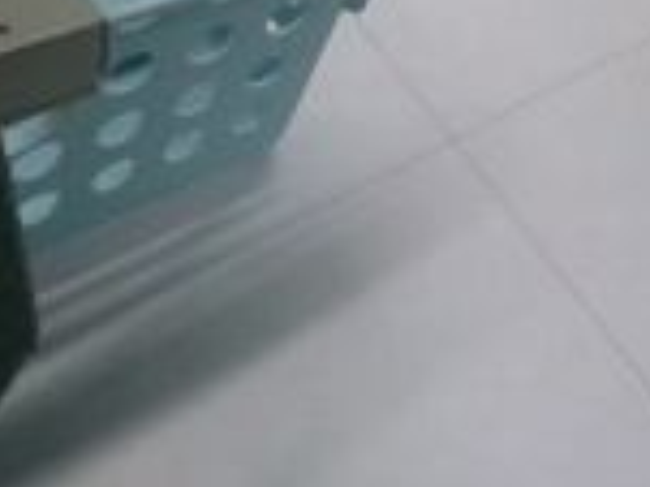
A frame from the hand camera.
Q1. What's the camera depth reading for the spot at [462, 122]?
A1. Roughly 22.7 cm from the viewpoint.

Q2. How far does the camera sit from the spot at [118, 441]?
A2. I'd estimate 17.2 cm.

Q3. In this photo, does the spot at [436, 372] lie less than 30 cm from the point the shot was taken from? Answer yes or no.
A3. yes

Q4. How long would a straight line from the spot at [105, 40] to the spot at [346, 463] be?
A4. Just about 9.7 cm.

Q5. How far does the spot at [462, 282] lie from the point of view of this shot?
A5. Depth: 20.6 cm.

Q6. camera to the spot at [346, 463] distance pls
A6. About 17.9 cm from the camera.

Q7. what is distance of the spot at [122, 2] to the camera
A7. Approximately 11.5 cm.

